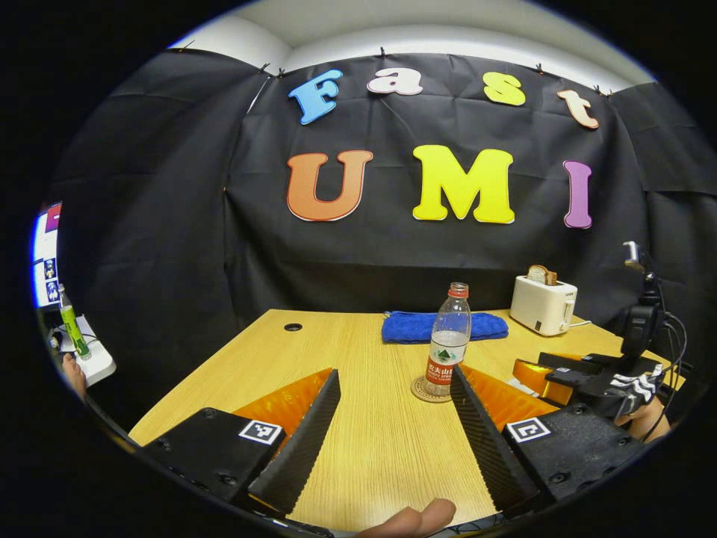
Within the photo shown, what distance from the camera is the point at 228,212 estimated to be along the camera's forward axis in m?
0.775

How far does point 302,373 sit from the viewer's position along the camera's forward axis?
1.413 ft

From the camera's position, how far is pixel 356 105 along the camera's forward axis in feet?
2.244

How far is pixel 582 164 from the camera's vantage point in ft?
1.593

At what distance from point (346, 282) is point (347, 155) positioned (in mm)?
479

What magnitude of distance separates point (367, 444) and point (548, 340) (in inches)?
21.27

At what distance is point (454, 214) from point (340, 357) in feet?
1.920

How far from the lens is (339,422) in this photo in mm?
292

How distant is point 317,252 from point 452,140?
2.039ft

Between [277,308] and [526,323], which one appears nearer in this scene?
[526,323]

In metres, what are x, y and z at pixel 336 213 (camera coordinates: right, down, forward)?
(-0.074, -0.200, 0.742)

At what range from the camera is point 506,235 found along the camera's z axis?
66.2 centimetres

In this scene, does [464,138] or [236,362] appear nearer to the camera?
[236,362]

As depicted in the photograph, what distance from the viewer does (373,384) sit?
39.5 cm

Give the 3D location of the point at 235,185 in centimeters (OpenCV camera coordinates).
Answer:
(-46.6, -34.4, 75.3)

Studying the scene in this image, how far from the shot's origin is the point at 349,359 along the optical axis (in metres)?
0.491

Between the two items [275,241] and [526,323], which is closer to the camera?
[526,323]

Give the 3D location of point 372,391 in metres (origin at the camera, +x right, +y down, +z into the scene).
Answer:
(0.017, 0.247, 0.376)

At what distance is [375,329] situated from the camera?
63.9 centimetres

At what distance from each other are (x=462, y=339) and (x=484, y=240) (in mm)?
522

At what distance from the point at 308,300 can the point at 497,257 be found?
65.2 centimetres
